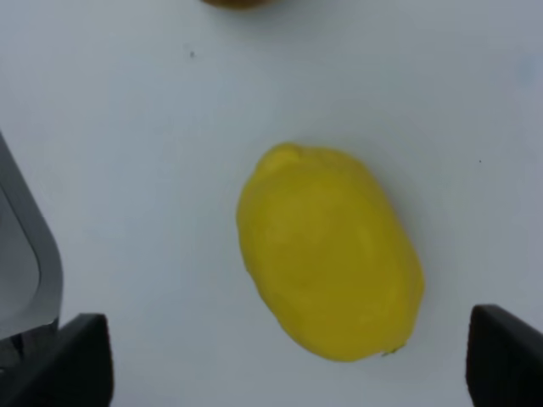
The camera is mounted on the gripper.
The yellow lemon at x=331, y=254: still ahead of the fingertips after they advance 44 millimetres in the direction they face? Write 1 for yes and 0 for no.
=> 1
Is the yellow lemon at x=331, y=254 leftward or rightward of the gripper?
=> right
